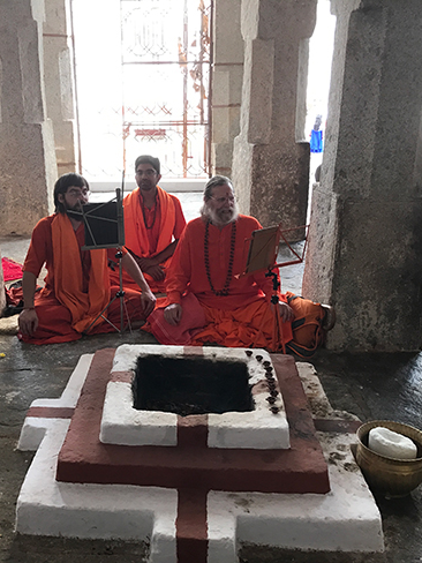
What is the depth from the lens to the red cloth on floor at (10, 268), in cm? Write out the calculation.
Opposite edges: (7, 257), (7, 282)
Physical size parallel to the image plane: about 24.4 cm
Apparent size = 282 - 257 = 25 px
Focal length: about 550 px
Depth = focal length * physical size / apparent size = 550 * 24.4 / 25 = 536.8 cm
